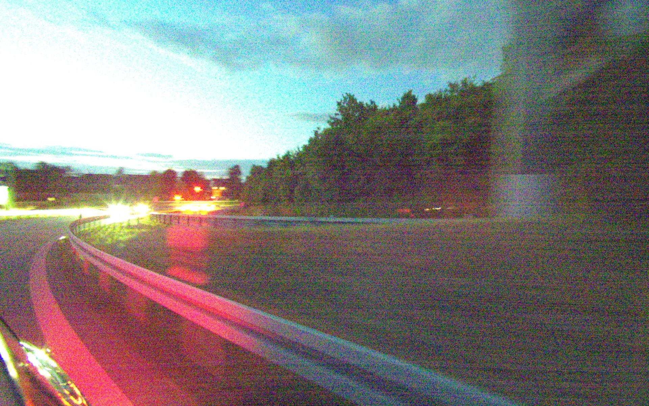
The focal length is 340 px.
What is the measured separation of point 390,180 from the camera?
96.0 feet

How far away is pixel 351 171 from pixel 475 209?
1181 centimetres

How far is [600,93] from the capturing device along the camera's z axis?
5048 mm

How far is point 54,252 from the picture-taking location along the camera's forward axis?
36.1ft

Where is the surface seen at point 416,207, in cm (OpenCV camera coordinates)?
(747, 43, 2596)

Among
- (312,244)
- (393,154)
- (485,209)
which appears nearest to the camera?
(312,244)

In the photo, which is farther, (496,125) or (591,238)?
(496,125)

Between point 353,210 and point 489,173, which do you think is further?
point 353,210

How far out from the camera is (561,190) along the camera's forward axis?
72.2 feet

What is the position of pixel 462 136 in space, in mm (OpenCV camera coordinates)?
(11615, -5119, 27401)

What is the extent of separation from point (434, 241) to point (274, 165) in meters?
74.4

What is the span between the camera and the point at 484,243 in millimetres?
4587

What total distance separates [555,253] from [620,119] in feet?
6.86

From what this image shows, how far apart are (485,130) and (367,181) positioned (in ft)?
36.4

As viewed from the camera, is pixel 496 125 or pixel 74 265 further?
pixel 496 125

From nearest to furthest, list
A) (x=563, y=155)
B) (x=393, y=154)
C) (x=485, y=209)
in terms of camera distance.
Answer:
(x=485, y=209), (x=563, y=155), (x=393, y=154)

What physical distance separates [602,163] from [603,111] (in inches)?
63.9

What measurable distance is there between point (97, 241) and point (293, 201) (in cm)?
3334

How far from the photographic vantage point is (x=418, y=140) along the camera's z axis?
33.9 m

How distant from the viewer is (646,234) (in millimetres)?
3706

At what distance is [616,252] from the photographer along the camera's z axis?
3626 millimetres

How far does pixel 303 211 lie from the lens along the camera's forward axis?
40123 mm

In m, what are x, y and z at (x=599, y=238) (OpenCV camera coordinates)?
(3.22, 0.41, 3.88)
